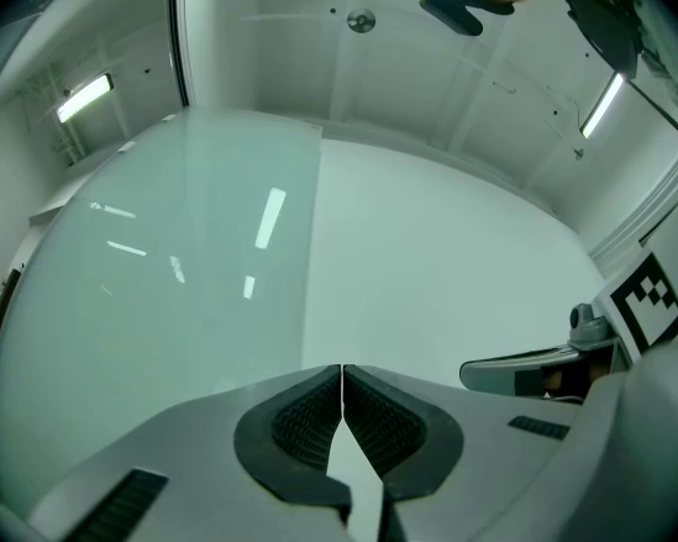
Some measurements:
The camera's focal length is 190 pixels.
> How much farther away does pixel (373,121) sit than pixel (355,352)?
Depth difference is 162.2 centimeters.
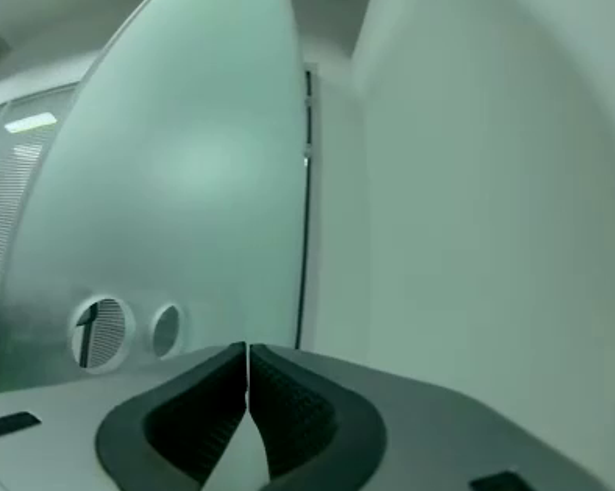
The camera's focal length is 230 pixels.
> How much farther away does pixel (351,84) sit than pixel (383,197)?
Depth difference is 24.8 centimeters.
